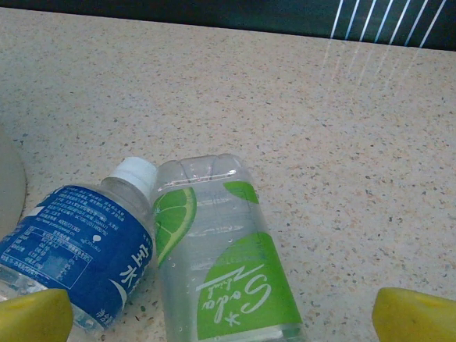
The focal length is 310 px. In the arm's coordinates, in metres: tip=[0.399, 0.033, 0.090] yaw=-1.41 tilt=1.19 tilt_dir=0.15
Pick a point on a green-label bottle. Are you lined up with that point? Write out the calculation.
Green-label bottle: pixel (223, 281)
Where the gripper would land if it went straight down: (219, 327)
Error right in the image: about 0.002 m
Error up in the image: about 0.017 m
Image right, in the arm's axes = (cos(yaw), sin(yaw)) = (cos(-1.41), sin(-1.41)) = (0.160, -0.987)
Image up, in the arm's axes = (-sin(yaw), cos(yaw)) = (0.987, 0.160)
Move = error right * image right + error up * image up = 0.002 * (0.160, -0.987) + 0.017 * (0.987, 0.160) = (0.017, 0.001) m
Target = tip + move = (0.399, 0.033) + (0.017, 0.001) = (0.416, 0.034) m
Distance to move = sqrt(0.017^2 + 0.001^2) = 0.017 m
Lined up (within 0.02 m)? 0.017 < 0.02, so yes
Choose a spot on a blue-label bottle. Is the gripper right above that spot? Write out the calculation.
Blue-label bottle: pixel (75, 250)
Where the gripper would land if it went straight down: (219, 327)
Error right in the image: about -0.060 m
Error up in the image: about 0.030 m
Image right, in the arm's axes = (cos(yaw), sin(yaw)) = (cos(-1.41), sin(-1.41)) = (0.160, -0.987)
Image up, in the arm's axes = (-sin(yaw), cos(yaw)) = (0.987, 0.160)
Move = error right * image right + error up * image up = -0.060 * (0.160, -0.987) + 0.030 * (0.987, 0.160) = (0.020, 0.064) m
Target = tip + move = (0.399, 0.033) + (0.020, 0.064) = (0.419, 0.097) m
Distance to move = sqrt(0.020^2 + 0.064^2) = 0.067 m
Lined up (within 0.02 m)? 0.067 >= 0.02, so no
